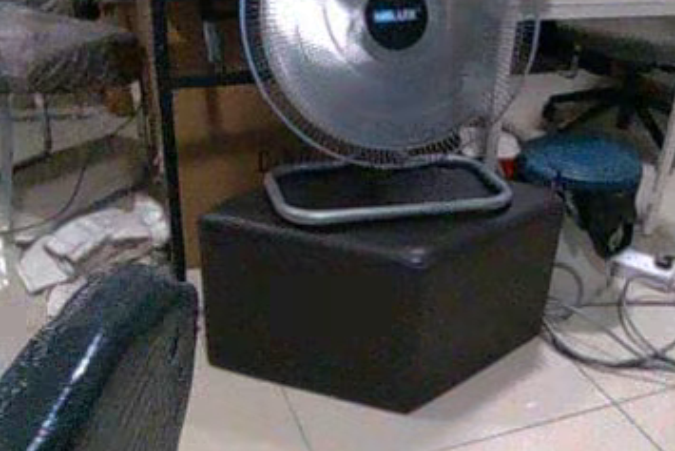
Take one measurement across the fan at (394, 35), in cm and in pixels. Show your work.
Actual span ≈ 45.5 cm
Endpoints: (245, 49), (537, 23)
Apparent span = √((537 − 245)² + (49 − 23)²) = 293 px
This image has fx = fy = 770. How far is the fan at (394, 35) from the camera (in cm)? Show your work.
Distance = focal length × actual span ÷ apparent span = 770 × 45.5 ÷ 293 = 119.6 cm
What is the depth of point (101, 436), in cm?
6.9
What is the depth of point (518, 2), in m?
1.15
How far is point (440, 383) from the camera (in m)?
1.26
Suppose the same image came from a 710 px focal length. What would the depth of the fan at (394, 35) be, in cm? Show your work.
Distance = focal length × actual span ÷ apparent span = 710 × 45.5 ÷ 293 = 110.3 cm
